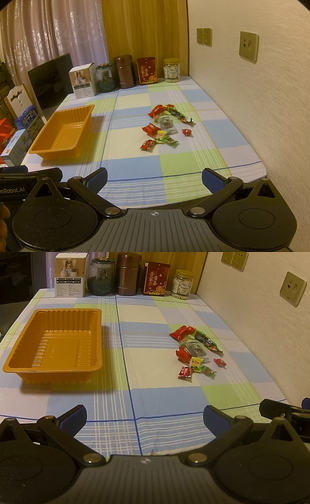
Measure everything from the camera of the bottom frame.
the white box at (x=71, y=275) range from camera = 587mm
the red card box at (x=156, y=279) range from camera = 742mm
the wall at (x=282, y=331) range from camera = 463mm
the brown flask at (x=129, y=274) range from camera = 686mm
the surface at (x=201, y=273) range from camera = 853mm
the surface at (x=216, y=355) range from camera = 547mm
